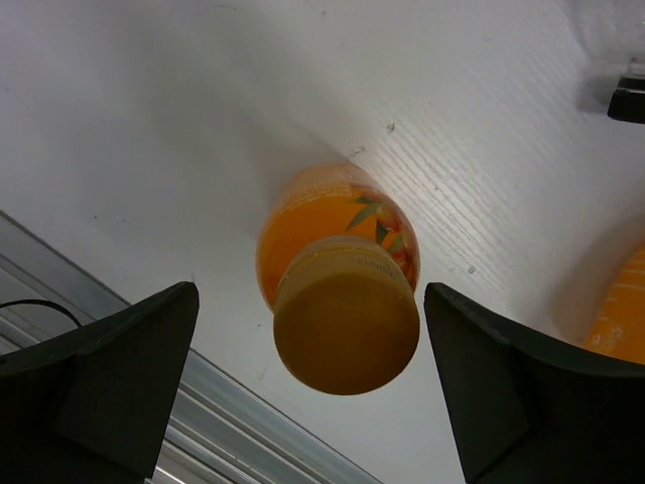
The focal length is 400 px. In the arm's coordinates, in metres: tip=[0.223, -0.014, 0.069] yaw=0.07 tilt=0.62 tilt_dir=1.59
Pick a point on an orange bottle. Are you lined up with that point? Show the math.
Orange bottle: at (339, 247)
Going straight down, the gripper lands at: (309, 290)
Offset right in the picture: about 0.009 m
Offset up in the picture: about 0.025 m
Picture right, in the arm's axes = (cos(yaw), sin(yaw)) = (cos(0.07), sin(0.07)) = (0.998, 0.070)
Picture up, in the arm's axes = (-sin(yaw), cos(yaw)) = (-0.070, 0.998)
Move = offset right * picture right + offset up * picture up = 0.009 * (0.998, 0.070) + 0.025 * (-0.070, 0.998) = (0.007, 0.026) m
New position = tip + move = (0.223, -0.014) + (0.007, 0.026) = (0.230, 0.012) m
Length of the move = sqrt(0.007^2 + 0.026^2) = 0.027 m
Lined up (within 0.02 m)? 0.027 >= 0.02, so no
